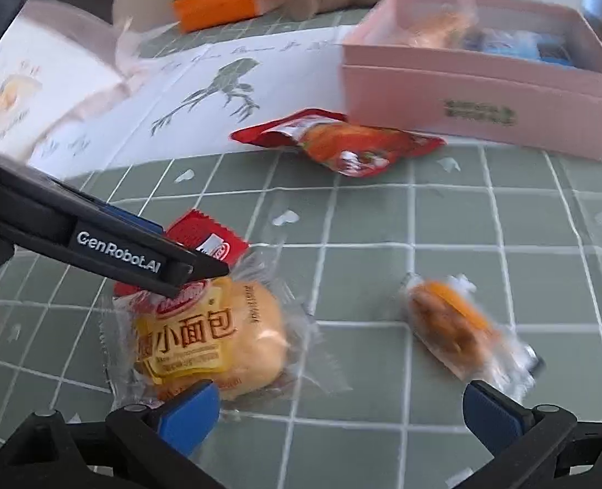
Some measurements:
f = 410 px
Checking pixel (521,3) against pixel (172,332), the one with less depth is pixel (172,332).
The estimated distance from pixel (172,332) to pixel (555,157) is 26.3cm.
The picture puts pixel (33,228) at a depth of 10.2cm.
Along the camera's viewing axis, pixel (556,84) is 21.3cm out.
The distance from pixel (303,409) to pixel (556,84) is 24.4cm.
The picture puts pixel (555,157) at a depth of 24.5cm.
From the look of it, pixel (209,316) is 15.4cm from the camera.
